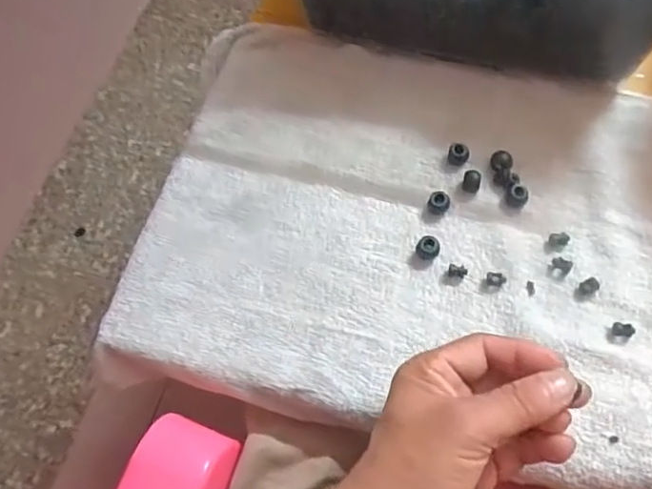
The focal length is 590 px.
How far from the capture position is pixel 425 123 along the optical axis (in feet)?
1.45

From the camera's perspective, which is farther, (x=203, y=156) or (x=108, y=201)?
(x=108, y=201)

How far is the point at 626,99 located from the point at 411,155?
17.2cm

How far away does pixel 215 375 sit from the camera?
1.238 feet

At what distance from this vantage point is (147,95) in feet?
3.69

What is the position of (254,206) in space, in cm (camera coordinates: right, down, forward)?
(-5.0, -2.8, 42.5)

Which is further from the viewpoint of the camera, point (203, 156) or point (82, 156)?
point (82, 156)

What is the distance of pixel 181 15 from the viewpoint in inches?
48.19

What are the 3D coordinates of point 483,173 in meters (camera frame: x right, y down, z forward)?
(0.114, -0.052, 0.417)

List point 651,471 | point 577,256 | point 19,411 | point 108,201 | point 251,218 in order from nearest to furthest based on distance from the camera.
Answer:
point 651,471
point 577,256
point 251,218
point 19,411
point 108,201

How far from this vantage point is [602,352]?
35.9cm

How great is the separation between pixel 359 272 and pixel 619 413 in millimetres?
178

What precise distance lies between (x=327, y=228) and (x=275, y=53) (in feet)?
0.53

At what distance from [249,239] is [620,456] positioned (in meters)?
0.27

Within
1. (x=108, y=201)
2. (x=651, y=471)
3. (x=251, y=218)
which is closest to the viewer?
(x=651, y=471)

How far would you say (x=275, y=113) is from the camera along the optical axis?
45.4cm

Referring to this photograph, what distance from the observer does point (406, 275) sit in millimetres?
392

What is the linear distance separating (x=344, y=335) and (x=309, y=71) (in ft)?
0.71

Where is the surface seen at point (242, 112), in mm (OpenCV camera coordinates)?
(-64, -102, 458)

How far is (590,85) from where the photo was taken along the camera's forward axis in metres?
0.43

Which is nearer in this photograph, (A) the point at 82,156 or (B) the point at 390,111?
(B) the point at 390,111

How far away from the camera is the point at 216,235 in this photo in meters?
0.42

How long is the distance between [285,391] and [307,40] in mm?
278
